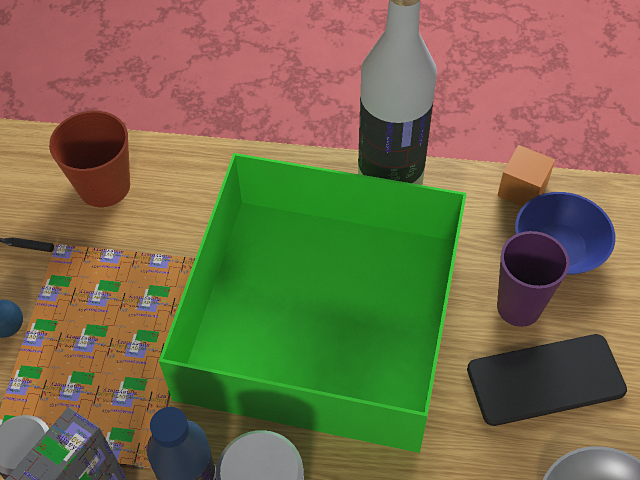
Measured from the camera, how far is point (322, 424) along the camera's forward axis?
905 mm

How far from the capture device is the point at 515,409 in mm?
924

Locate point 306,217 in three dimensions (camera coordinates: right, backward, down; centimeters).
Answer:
(-1.5, -106.3, -2.6)

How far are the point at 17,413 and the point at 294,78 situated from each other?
159.1cm

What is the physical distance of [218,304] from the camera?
39.42 inches

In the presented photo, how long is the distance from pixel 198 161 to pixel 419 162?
27.1 centimetres

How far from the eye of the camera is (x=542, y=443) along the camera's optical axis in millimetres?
913

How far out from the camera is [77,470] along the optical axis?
757mm

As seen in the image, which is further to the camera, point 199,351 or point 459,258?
point 459,258

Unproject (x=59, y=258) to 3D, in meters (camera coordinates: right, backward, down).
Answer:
(-0.287, -1.029, 0.020)

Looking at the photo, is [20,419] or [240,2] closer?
[20,419]

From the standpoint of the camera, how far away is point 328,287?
1.011 metres

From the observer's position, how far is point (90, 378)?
37.30 inches

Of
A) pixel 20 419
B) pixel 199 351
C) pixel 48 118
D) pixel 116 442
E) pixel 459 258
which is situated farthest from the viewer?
pixel 48 118

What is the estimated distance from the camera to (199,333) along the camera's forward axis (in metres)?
0.982

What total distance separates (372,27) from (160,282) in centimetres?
162.9

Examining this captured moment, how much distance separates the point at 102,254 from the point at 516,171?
1.539 feet
